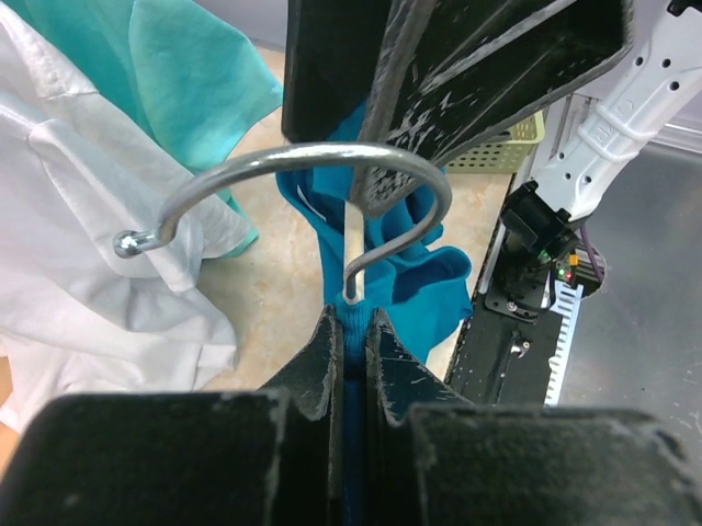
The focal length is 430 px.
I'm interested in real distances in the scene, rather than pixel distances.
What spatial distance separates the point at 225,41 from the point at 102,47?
9.4cm

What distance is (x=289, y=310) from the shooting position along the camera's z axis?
592mm

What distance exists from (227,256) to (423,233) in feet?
1.811

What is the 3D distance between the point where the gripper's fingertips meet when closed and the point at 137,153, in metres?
0.259

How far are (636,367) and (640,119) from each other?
1.045 ft

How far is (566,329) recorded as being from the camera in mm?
553

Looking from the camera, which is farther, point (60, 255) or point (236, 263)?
point (236, 263)

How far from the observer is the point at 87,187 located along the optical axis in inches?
10.81

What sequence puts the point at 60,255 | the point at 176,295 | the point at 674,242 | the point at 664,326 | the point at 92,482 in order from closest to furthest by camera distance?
the point at 92,482
the point at 60,255
the point at 176,295
the point at 664,326
the point at 674,242

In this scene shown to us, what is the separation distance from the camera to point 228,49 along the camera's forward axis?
1.098 ft

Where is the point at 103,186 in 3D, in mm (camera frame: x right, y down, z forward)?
(-146, -44, 245)

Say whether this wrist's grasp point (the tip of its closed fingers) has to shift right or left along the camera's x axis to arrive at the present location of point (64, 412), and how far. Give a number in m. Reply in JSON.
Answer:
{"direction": "left", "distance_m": 0.024}

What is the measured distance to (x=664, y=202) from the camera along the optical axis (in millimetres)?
621

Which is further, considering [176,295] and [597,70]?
[176,295]

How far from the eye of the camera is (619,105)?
37.4 cm

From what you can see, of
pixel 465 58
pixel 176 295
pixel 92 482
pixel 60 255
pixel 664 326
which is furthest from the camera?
pixel 664 326

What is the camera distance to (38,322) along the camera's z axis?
45.8 cm

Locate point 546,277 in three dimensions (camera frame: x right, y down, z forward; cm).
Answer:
(25.6, 1.9, 57.5)

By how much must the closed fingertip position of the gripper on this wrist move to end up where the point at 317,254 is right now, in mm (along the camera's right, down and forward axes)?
(-57, -32, 473)

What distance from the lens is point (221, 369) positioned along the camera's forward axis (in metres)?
0.546

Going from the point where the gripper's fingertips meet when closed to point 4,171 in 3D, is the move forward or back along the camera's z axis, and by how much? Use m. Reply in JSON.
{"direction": "forward", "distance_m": 0.100}

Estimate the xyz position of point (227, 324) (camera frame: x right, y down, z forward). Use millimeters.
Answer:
(-151, 72, 502)

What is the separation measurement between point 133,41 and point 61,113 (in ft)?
0.251

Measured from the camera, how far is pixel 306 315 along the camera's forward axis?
588 millimetres

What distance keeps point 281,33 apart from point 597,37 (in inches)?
32.84

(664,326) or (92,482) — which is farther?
(664,326)

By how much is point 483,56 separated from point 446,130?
0.064 ft
